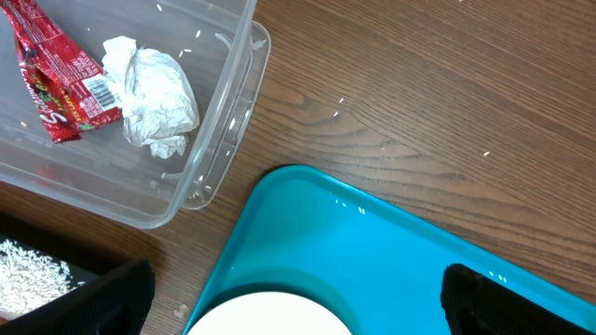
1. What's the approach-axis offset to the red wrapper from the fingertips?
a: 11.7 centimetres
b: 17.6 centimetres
b
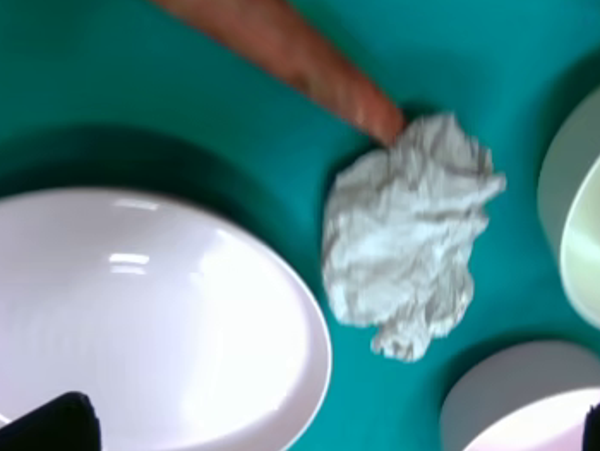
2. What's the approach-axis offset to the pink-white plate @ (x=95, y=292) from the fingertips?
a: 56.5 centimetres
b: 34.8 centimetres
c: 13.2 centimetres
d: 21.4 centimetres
c
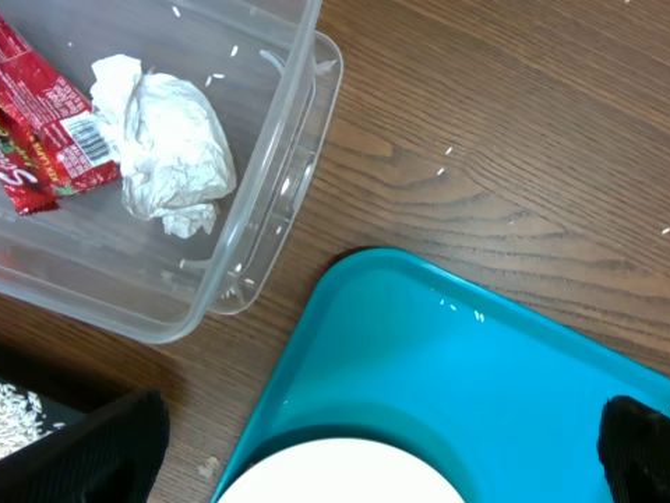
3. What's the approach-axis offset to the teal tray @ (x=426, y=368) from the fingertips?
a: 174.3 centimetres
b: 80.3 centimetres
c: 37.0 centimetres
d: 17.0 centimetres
d
